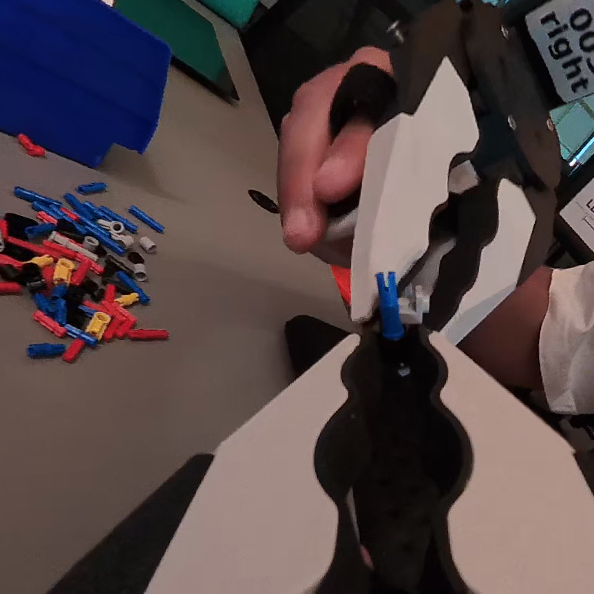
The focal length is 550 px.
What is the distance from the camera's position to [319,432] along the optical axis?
9.7cm

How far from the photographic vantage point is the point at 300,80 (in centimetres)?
132.2

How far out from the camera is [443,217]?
0.213 metres

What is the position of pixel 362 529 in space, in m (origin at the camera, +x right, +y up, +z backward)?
(0.036, -0.118, -0.263)

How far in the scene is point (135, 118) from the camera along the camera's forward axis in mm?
424

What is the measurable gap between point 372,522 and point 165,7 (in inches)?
36.24

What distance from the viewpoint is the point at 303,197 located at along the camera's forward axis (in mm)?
193

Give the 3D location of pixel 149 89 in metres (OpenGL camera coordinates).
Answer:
(-0.083, 0.126, -0.412)

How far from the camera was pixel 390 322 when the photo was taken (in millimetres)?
139

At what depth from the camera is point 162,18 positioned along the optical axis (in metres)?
0.916

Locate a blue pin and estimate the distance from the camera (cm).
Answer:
(388,305), 13.8 cm

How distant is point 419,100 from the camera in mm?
174
